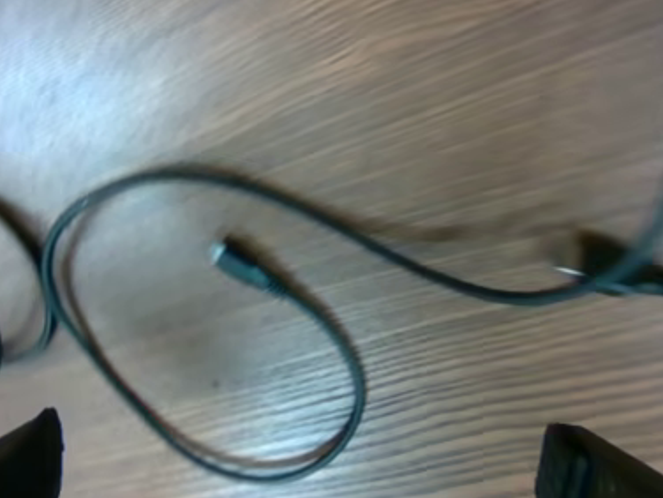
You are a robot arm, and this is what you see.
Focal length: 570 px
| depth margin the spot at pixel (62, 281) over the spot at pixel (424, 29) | 3.7 inches |
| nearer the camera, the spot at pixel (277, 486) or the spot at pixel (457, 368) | the spot at pixel (457, 368) |
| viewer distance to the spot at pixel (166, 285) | 12.1 inches |
